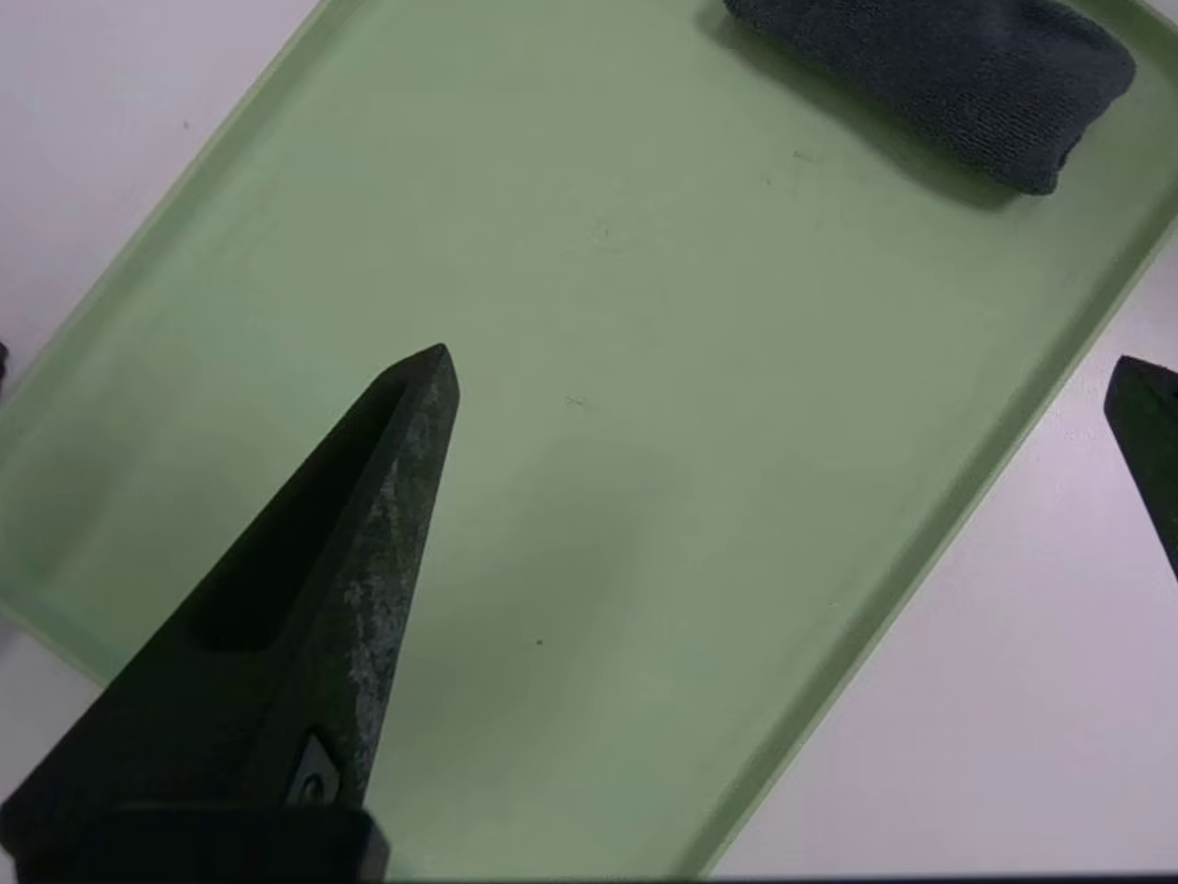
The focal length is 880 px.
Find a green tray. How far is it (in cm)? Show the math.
Position in the image: (527, 174)
Endpoints: (260, 78), (927, 568)
Size in the image = √((927 − 260)² + (568 − 78)²) = 828 px
Actual size ≈ 27.6 cm
Distance = focal length × actual size / size in the image = 880 × 27.6 / 828 = 29.3 cm
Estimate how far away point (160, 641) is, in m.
0.075
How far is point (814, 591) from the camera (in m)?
0.292
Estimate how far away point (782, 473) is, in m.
0.293
